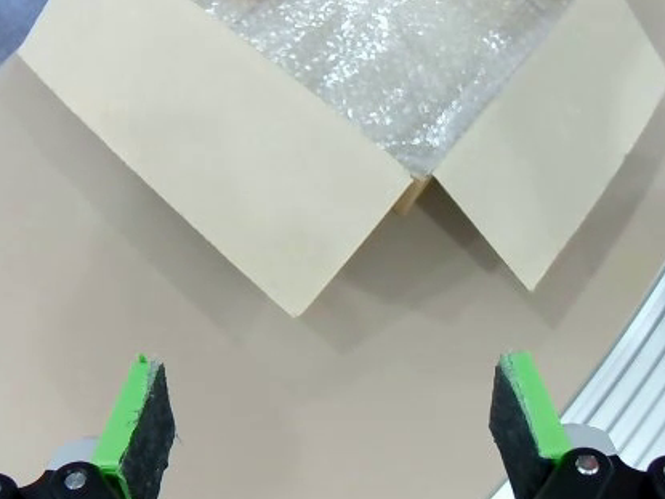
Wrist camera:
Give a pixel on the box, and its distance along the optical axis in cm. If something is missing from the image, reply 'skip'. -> (215, 154), 40.1 cm
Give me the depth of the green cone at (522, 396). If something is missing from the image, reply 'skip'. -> skip
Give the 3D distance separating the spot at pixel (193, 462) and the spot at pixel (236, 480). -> Around 3.7 cm
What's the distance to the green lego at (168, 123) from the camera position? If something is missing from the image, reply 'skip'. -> skip
